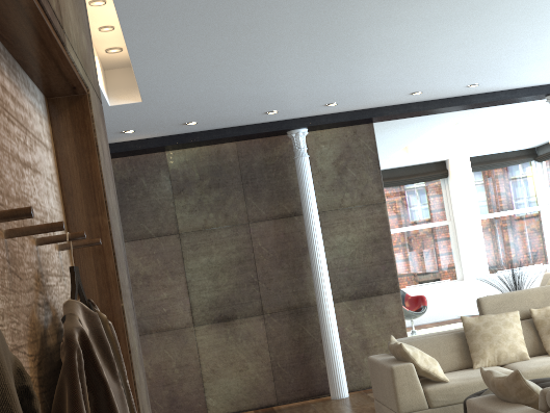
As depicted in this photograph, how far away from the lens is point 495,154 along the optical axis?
17.6 meters

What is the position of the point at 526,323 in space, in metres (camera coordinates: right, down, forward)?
(2.16, 1.00, 7.76)

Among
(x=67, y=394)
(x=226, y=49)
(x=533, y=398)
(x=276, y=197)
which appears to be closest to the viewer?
(x=67, y=394)

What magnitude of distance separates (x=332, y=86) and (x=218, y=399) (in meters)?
3.69

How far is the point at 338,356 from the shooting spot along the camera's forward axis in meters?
9.71

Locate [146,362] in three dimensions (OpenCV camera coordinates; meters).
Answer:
(-1.36, 1.66, 9.84)

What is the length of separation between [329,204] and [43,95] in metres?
7.91

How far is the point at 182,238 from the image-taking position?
393 inches

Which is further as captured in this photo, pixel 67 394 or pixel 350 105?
pixel 350 105

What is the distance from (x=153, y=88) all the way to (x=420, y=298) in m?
9.27

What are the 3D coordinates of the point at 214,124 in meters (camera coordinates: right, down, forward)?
(-0.60, -0.82, 9.36)

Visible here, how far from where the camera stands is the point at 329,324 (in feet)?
31.9

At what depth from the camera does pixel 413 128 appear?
1203 centimetres

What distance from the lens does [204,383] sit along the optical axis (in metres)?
9.87

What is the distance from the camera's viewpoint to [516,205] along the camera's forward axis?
1769 cm

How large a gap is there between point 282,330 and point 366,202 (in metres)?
1.69

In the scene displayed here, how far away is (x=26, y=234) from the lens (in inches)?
60.5

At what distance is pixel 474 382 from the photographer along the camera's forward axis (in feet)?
23.1

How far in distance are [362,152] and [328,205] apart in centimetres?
71

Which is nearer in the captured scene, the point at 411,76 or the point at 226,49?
the point at 226,49

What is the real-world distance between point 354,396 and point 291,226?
1962mm

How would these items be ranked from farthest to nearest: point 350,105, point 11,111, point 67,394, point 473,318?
point 350,105 > point 473,318 > point 11,111 > point 67,394

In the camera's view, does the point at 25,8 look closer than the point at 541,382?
Yes
